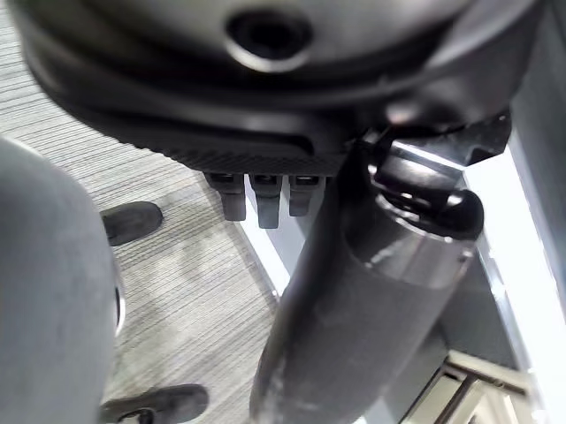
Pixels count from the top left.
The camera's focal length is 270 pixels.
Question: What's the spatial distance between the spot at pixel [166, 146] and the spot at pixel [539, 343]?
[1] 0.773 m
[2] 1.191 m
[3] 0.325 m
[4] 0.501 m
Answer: [3] 0.325 m

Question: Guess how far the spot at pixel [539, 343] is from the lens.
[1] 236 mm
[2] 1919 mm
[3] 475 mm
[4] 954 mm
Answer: [1] 236 mm

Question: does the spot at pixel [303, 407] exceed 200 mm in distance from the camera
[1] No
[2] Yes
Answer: [1] No

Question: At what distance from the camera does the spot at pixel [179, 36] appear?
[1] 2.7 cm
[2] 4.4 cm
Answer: [2] 4.4 cm

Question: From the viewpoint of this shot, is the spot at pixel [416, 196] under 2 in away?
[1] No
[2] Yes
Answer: [1] No

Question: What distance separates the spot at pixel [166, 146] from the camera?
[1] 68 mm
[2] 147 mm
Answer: [1] 68 mm

